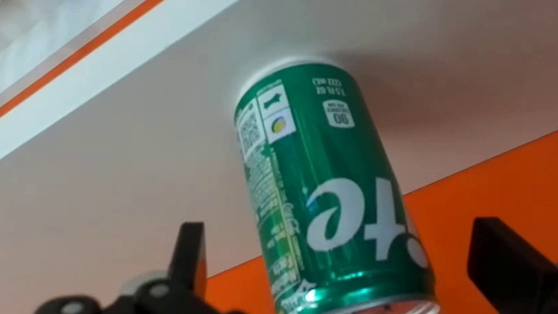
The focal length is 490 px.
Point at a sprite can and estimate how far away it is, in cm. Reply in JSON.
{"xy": [331, 168], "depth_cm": 17.0}
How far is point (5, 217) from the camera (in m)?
0.264
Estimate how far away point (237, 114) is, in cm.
21.0
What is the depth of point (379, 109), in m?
0.245
